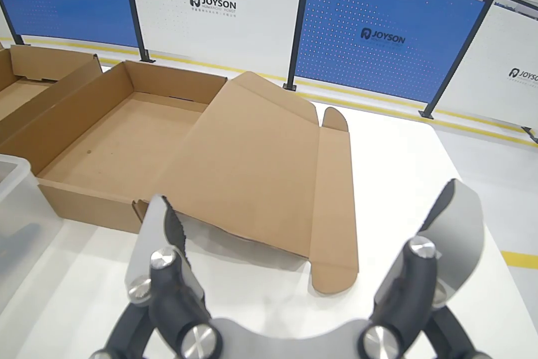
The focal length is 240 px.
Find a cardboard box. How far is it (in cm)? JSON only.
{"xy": [242, 157], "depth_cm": 34.8}
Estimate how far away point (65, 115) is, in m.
0.354
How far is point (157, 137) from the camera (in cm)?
41.3
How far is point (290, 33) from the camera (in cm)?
214.2
